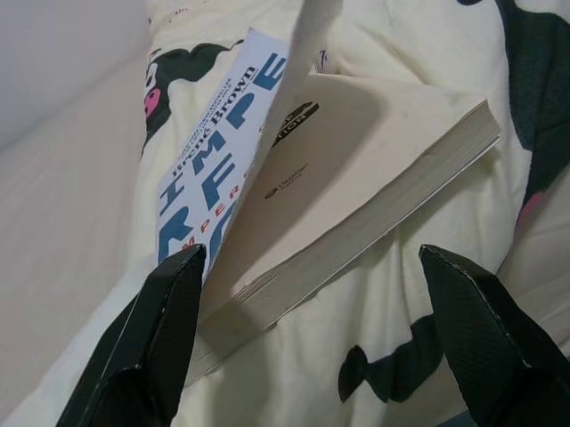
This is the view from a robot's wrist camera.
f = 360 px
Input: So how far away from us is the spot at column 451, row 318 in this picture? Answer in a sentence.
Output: From the viewpoint of this photo, the spot at column 451, row 318 is 94 mm away.
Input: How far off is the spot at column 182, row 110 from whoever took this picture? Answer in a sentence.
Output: The estimated depth of the spot at column 182, row 110 from the camera is 392 mm.
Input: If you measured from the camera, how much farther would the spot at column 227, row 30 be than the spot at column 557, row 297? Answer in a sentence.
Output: Subtracting the depth of the spot at column 557, row 297 from that of the spot at column 227, row 30 gives 274 mm.
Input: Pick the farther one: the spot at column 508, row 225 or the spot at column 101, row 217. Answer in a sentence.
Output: Depth comparison of the spot at column 508, row 225 and the spot at column 101, row 217: the farther is the spot at column 101, row 217.
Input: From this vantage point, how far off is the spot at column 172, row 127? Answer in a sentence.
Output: The image puts the spot at column 172, row 127 at a depth of 380 mm.
